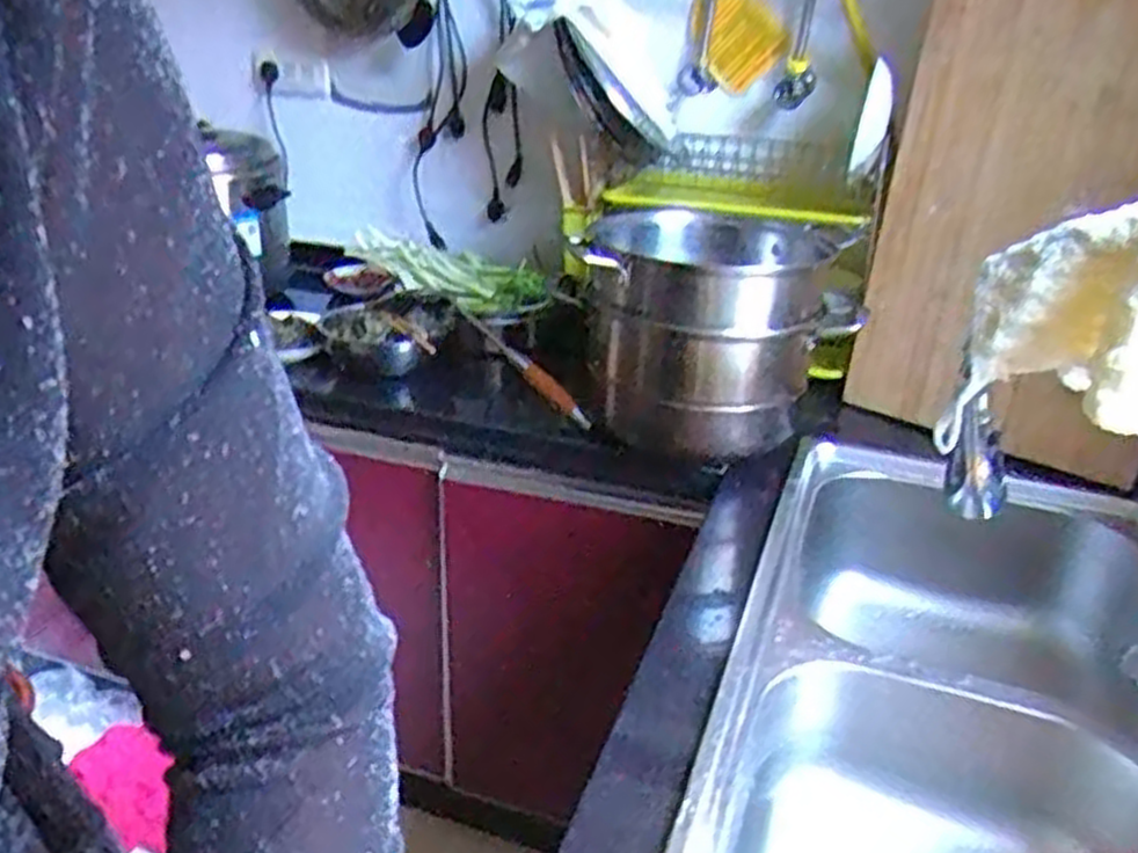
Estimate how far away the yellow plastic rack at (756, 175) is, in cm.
128.2
